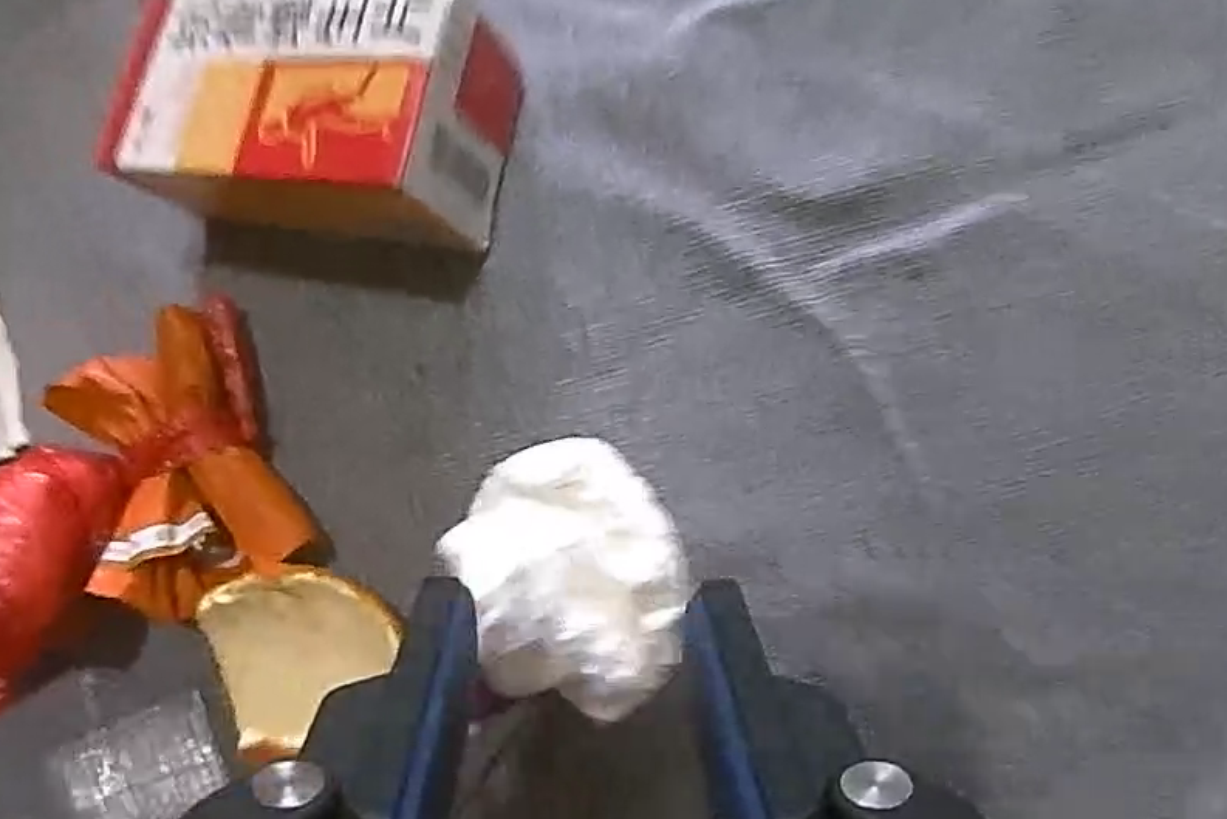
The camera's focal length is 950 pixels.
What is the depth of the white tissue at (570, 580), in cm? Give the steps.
True size: about 4.9 cm
Edge pixels: (523, 452), (621, 716)
Size in pixels = sqrt((621 - 523)^2 + (716 - 452)^2) = 282 px
Depth = focal length * true size / size in pixels = 950 * 4.9 / 282 = 16.5 cm
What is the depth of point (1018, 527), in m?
0.18
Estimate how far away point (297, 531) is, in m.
0.20
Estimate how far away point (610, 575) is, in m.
0.15
